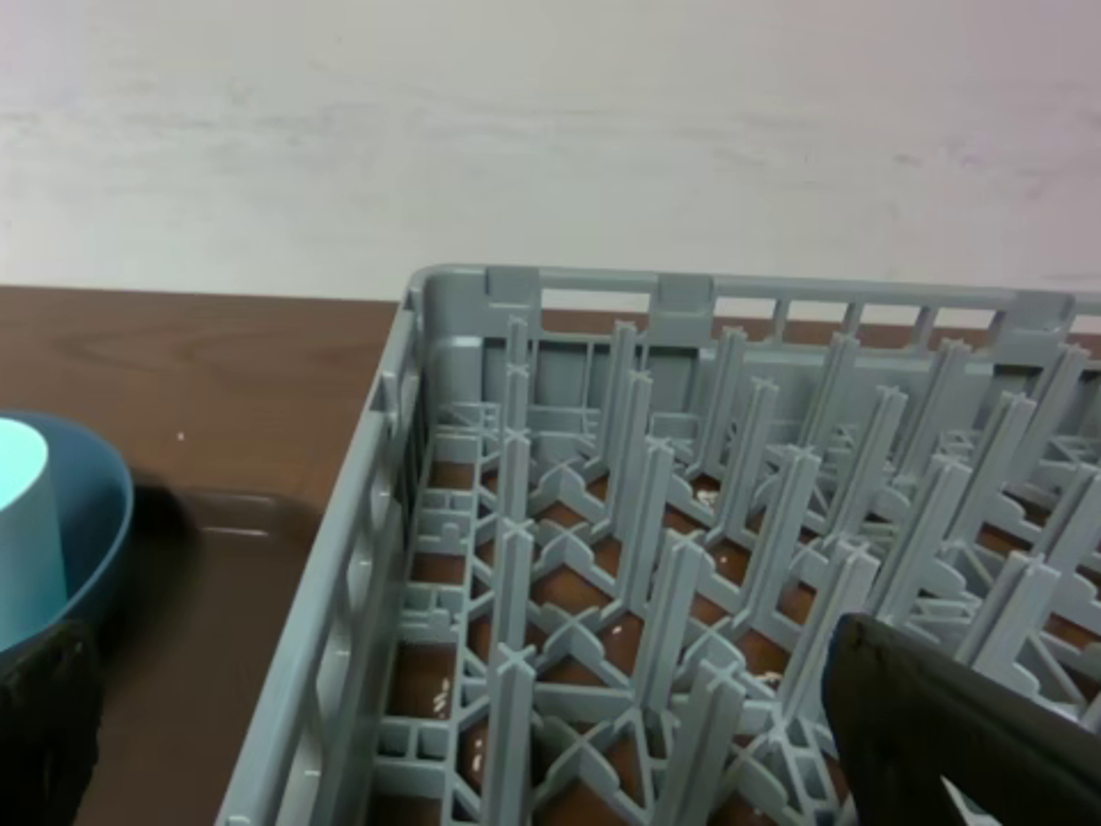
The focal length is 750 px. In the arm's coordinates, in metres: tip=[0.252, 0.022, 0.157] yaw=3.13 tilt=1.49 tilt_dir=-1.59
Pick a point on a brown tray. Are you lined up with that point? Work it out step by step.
Brown tray: pixel (219, 542)
Spot straight below the gripper: below the picture
Error right in the picture: about -0.112 m
Error up in the picture: about 0.218 m
Picture right, in the arm's axes = (cos(yaw), sin(yaw)) = (cos(3.13), sin(3.13)) = (-1.000, 0.012)
Picture up, in the arm's axes = (-sin(yaw), cos(yaw)) = (-0.012, -1.000)
Move = error right * picture right + error up * picture up = -0.112 * (-1.000, 0.012) + 0.218 * (-0.012, -1.000) = (0.109, -0.219) m
Goal = tip + move = (0.252, 0.022) + (0.109, -0.219) = (0.361, -0.197) m
Length of the move = sqrt(0.109^2 + (-0.219)^2) = 0.245 m
Lined up (within 0.02 m)? 0.245 >= 0.02, so no
